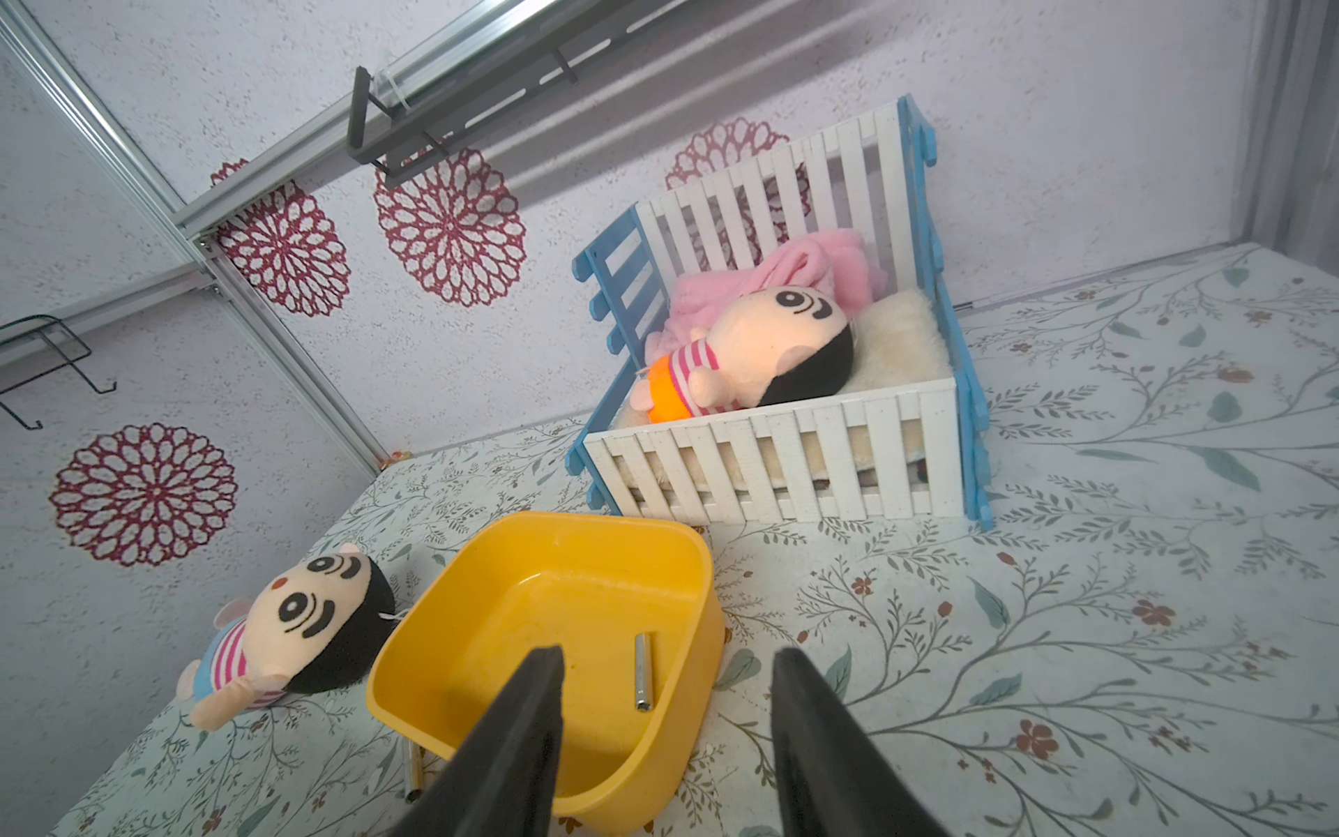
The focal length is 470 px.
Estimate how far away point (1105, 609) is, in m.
0.249
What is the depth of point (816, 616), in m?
0.308
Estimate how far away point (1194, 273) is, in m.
0.412
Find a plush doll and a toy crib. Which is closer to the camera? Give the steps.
Plush doll: pixel (304, 640), depth ≈ 38.7 cm
Toy crib: pixel (858, 167), depth ≈ 45.0 cm
Comparison: 38.7 < 45.0
Closer to the camera: plush doll
